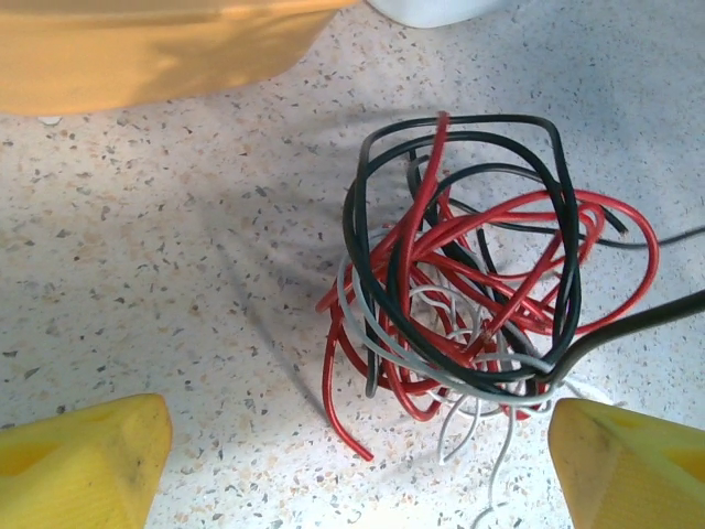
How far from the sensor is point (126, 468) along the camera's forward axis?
0.08 meters

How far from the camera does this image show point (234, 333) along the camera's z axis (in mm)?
151

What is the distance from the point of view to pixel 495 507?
18.8 cm

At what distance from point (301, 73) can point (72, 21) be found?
114mm

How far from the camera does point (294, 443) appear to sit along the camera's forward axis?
0.15m

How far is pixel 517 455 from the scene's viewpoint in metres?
0.20

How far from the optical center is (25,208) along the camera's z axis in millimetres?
129

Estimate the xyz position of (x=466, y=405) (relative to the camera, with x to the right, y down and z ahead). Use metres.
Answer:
(0.051, 0.063, 0.192)

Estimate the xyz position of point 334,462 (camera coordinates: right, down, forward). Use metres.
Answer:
(-0.007, 0.073, 0.158)

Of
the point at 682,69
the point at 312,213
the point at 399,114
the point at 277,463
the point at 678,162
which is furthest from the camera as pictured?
the point at 682,69

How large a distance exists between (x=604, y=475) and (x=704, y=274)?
0.34m

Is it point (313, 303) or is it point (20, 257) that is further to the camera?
point (313, 303)

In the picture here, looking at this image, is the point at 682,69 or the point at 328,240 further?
the point at 682,69

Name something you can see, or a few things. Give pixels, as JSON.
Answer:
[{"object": "white cable", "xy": [497, 459]}]

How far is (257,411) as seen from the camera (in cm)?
14.9

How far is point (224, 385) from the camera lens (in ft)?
0.48

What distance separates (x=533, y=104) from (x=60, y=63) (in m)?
0.25

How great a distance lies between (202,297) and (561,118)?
0.25 m
